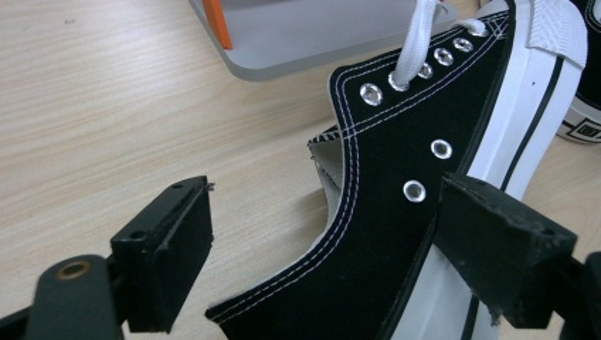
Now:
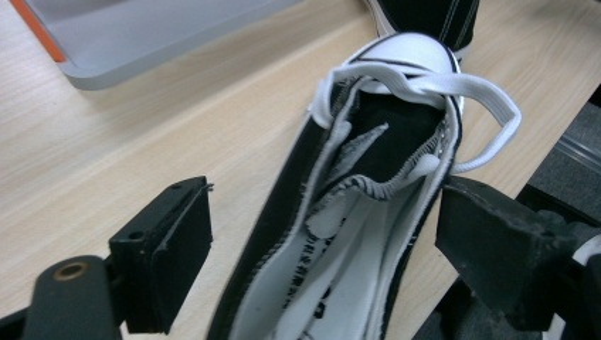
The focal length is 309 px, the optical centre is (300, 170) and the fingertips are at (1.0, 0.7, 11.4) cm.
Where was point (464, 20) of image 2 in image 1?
out of view
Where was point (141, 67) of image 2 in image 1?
[294, 68]
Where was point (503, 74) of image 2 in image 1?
out of view
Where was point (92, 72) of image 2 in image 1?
[252, 65]
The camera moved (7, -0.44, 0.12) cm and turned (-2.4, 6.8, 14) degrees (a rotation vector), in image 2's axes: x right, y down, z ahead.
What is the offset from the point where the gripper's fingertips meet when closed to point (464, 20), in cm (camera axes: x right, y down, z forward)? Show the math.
In image 1: out of view, so can't triangulate
Depth by eye ≈ 24.9 cm
Right of the camera = (x − centre x) × depth / focal length = (464 − 300) × 24.9 / 309 = 13.2 cm
Down from the camera = (y − centre y) × depth / focal length = (20 − 170) × 24.9 / 309 = -12.1 cm
Offset = (right, down, depth) − fingertips = (13.2, -12.1, 24.9) − (1.0, 0.7, 11.4) = (12.2, -12.8, 13.5) cm
Would closing now pinch that exact spot? no
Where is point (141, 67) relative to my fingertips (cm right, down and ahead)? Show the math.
In image 1: (294, 68)
Lens distortion: small
Corrected for the turn = (294, 68) rotated by (2.4, -6.8, -14) degrees = (230, 61)
Parallax in x = 230 − 141 = 89 px
Pixels from centre = 230 − 300 = -70 px
Depth = (focal length × move right − pixels from centre × move ahead) / parallax = (309 × 7 − (-70) × 0.12) / 89 = (2163 − (-8.4)) / 89 = 2171.4 / 89 = 24.4 cm
Right of the camera ≈ -12.7 cm
Down from the camera ≈ -8.2 cm
Offset = (right, down, depth) − fingertips = (-12.7, -8.2, 24.4) − (1.0, 0.7, 11.4) = (-13.7, -8.9, 13.0) cm
Would closing now pinch that exact spot? no
